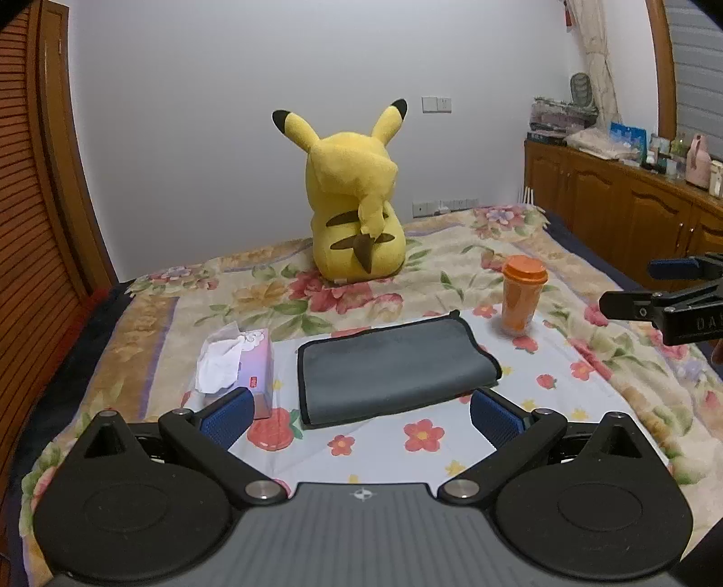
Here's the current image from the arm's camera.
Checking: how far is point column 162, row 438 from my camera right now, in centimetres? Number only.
8.2
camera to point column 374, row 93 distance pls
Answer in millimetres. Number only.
1443
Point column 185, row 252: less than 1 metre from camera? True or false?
False
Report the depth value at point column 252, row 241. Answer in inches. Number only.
68.0
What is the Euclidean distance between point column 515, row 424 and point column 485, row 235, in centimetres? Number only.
100.3
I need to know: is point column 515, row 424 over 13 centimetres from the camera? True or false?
False
